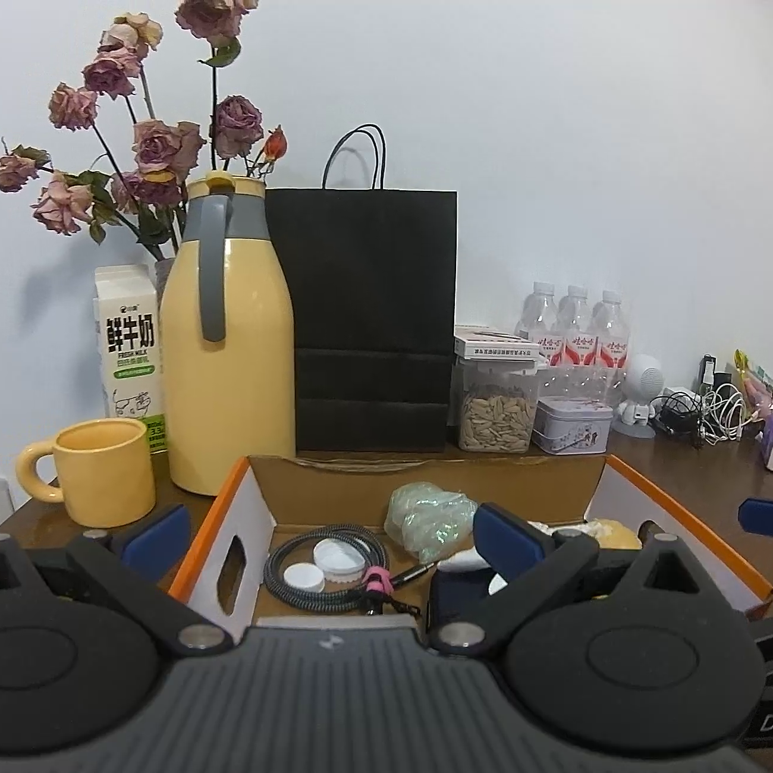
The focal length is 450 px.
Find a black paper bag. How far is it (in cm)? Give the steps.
Pixel: (366, 261)
Edges: (359, 449), (361, 190)
Apparent size = √((361 − 359)² + (449 − 190)²) = 259 px
Actual size ≈ 32.5 cm
Distance from the camera = focal length × actual size / apparent size = 450 × 32.5 / 259 = 56.5 cm
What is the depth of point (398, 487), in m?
0.357
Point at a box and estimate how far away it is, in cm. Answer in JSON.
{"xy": [270, 500], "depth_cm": 36.1}
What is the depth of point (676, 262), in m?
0.596
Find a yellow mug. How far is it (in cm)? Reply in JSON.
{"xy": [102, 457], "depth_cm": 34.0}
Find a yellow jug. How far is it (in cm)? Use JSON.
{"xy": [224, 307], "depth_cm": 35.9}
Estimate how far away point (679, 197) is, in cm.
56.4
